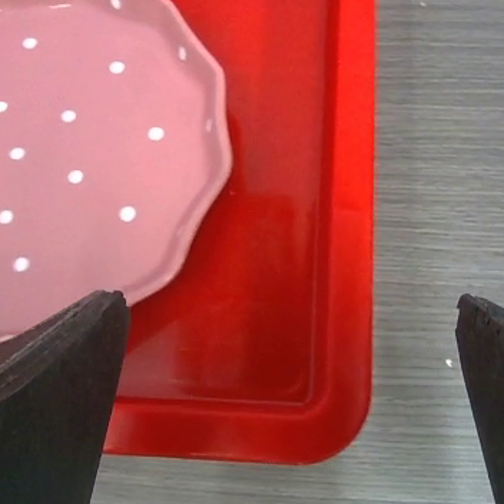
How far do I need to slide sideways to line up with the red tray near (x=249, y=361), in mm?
Left 20 mm.
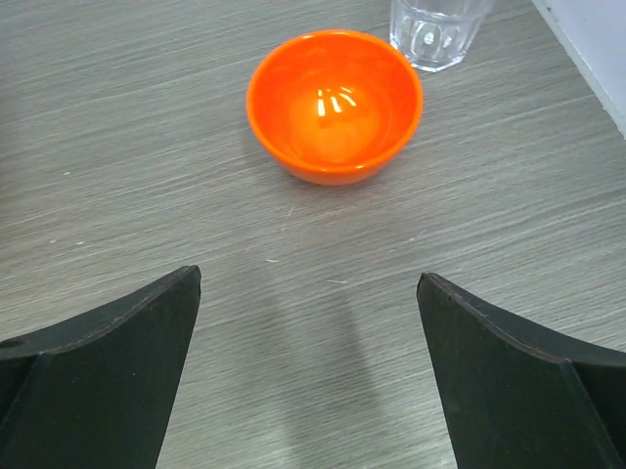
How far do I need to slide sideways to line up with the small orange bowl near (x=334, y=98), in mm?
Right 16 mm.
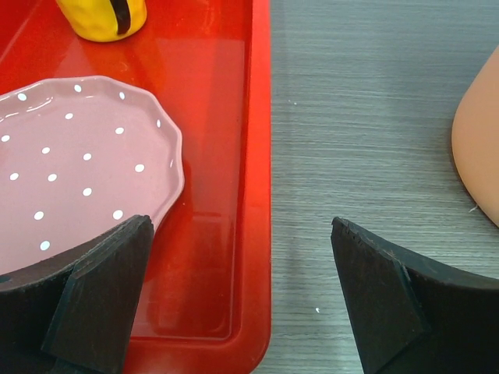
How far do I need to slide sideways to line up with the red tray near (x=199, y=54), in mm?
Left 48 mm.
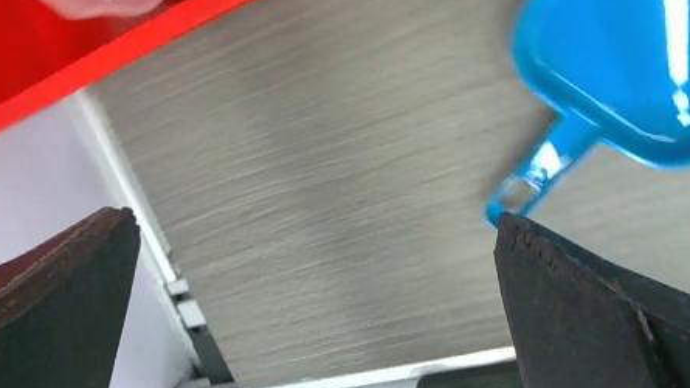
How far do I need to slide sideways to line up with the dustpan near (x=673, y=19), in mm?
Right 169 mm.
